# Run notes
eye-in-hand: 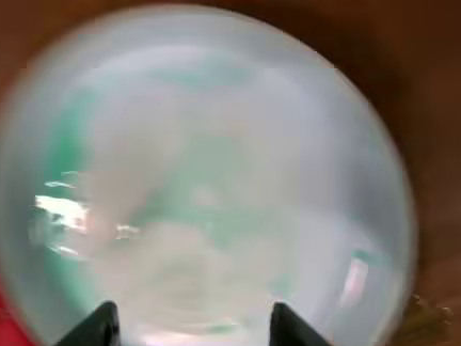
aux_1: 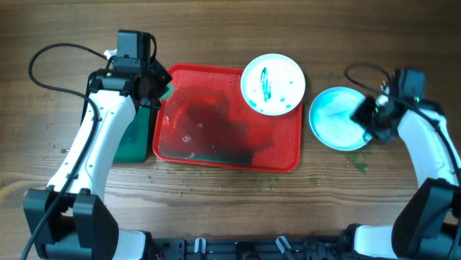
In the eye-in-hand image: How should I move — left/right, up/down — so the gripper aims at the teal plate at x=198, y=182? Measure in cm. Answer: Move 0.1 cm right and 0.9 cm up to align with the teal plate at x=198, y=182.
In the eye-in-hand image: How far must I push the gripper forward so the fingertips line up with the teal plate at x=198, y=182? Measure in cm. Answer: Close to 7.3 cm.
